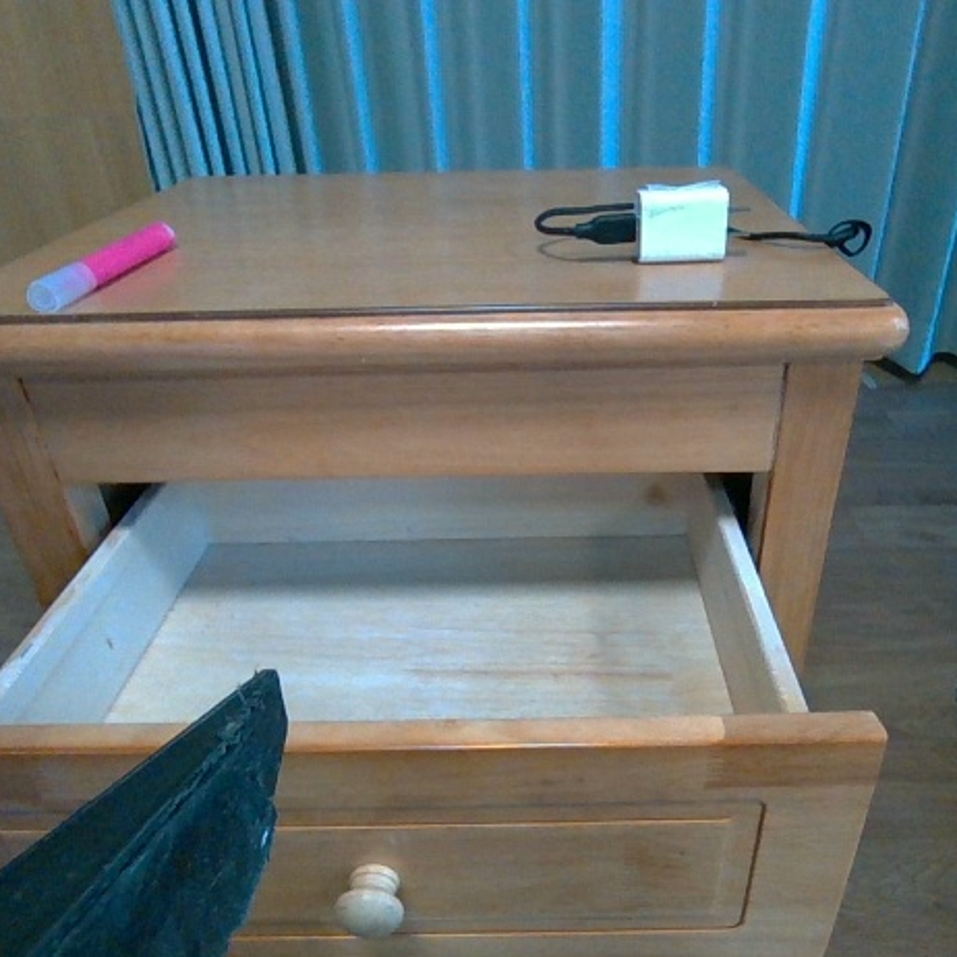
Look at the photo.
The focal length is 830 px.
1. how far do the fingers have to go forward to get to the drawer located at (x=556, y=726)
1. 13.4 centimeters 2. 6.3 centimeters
1. 13.4 centimeters
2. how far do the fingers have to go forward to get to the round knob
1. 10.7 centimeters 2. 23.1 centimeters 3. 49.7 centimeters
1. 10.7 centimeters
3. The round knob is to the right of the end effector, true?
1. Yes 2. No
2. No
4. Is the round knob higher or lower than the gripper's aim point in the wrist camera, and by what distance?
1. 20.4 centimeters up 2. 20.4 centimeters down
2. 20.4 centimeters down
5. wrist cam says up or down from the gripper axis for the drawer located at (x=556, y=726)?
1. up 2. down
2. down
